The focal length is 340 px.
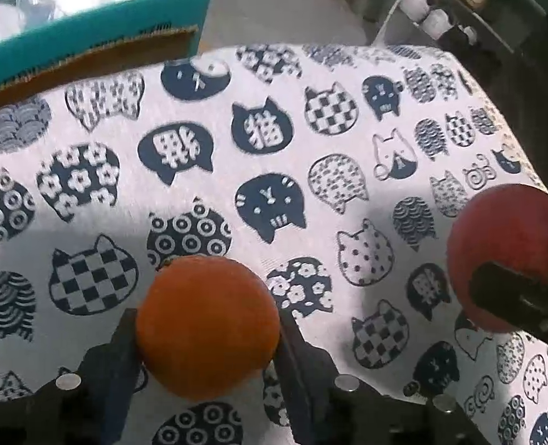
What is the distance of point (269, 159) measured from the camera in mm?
190

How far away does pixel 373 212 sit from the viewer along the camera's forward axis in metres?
0.210

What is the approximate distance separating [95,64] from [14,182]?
204 millimetres

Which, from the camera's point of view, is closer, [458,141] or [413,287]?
[413,287]

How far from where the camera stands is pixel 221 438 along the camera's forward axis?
128 mm

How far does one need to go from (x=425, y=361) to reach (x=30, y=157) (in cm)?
24.4

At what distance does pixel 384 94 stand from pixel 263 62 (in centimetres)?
9.6

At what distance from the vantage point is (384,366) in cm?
17.1

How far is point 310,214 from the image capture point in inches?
7.51

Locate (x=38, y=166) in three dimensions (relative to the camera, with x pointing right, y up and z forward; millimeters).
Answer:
(-111, 28, 133)

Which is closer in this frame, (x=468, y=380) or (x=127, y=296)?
(x=127, y=296)

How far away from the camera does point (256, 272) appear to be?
167mm

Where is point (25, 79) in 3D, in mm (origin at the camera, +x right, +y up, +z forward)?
(-211, 131, 222)

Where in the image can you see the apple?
(508, 243)

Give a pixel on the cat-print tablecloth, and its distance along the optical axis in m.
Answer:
[319,143], 0.209 m

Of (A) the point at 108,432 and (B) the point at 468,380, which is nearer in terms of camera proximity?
(A) the point at 108,432

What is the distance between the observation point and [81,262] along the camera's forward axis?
133 millimetres

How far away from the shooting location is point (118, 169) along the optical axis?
0.499 ft

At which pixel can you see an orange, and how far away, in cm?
(208, 327), 8.9 cm

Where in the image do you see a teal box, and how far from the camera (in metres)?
(52,38), 0.213 metres

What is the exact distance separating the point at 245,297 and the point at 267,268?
0.236 feet
